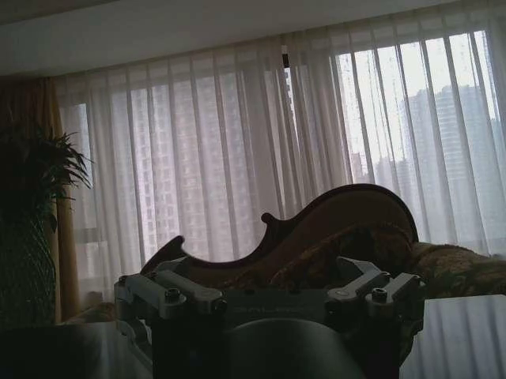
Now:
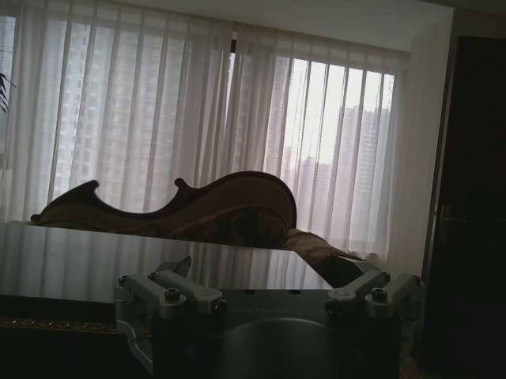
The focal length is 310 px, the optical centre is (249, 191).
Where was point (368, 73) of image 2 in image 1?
[451, 37]
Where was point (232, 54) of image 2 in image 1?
[287, 70]
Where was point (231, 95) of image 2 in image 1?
[296, 112]
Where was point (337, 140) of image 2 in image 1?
[433, 125]
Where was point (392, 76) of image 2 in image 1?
[484, 31]
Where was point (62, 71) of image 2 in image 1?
[130, 137]
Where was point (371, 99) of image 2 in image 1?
[465, 67]
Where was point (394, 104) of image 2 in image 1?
[497, 63]
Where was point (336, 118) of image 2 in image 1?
[425, 102]
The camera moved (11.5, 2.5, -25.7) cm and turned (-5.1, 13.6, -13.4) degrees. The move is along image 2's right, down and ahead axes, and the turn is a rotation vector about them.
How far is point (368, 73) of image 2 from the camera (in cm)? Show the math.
Same point in image 1: (451, 37)
Lens distortion: small
With the camera's turn undone = (451, 37) rotated by (5.1, -13.6, 13.4) degrees = (394, 63)
Parallax in x = 394 - 368 = 26 px
Pixels from centre = 394 - 249 = 145 px
Depth = (focal length · move right - pixels from centre · move ahead) / parallax = (310 · 11.5 - 145 · (-25.7)) / 26 = (3565 - (-3726.5)) / 26 = 7291.5 / 26 = 280.4 cm
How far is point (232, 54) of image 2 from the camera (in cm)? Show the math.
Same point in image 1: (287, 70)
Lens distortion: small
With the camera's turn undone = (287, 70) rotated by (5.1, -13.6, 13.4) degrees = (245, 43)
Parallax in x = 245 - 232 = 13 px
Pixels from centre = 245 - 249 = -4 px
Depth = (focal length · move right - pixels from centre · move ahead) / parallax = (310 · 11.5 - (-4) · (-25.7)) / 13 = (3565 - 102.8) / 13 = 3462.2 / 13 = 266.3 cm
